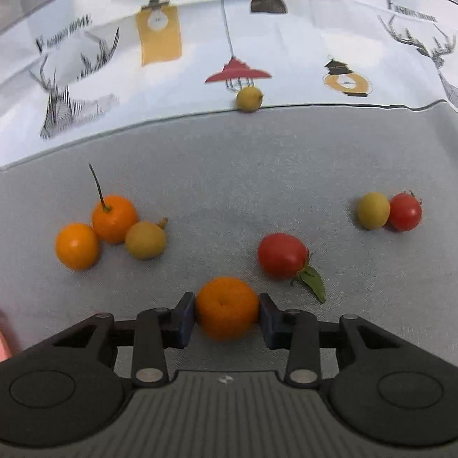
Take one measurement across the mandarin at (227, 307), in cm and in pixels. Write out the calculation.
Physical size ≈ 3.3 cm
Endpoints: (227, 276), (227, 339)
Size in the image = 339 - 276 = 63 px
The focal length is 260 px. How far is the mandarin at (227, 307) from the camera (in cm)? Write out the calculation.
Depth = focal length · physical size / size in the image = 260 · 3.3 / 63 = 13.6 cm
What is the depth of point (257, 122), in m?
0.247
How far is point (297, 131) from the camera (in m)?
0.239
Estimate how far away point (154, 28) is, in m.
0.288
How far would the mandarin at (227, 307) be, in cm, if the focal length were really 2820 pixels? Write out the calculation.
Depth = focal length · physical size / size in the image = 2820 · 3.3 / 63 = 147.7 cm
